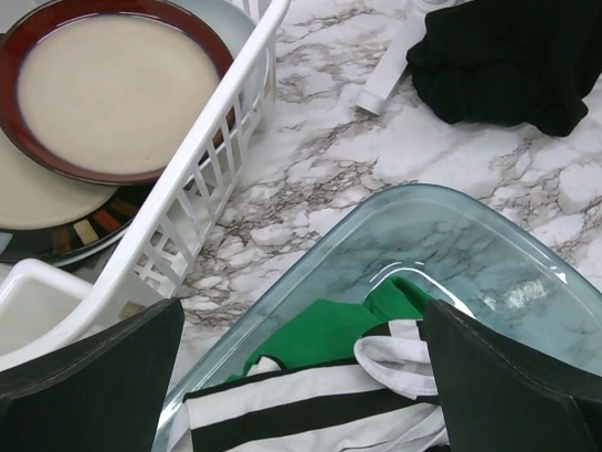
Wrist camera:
Question: Which of the plain green cloth @ 321,335 and the fabric @ 515,56 is the closer one to the gripper's fingertips?
Answer: plain green cloth

Question: Would you say the striped cloth @ 319,438 or the white basket @ 152,260 is closer to the gripper's fingertips?
Answer: striped cloth

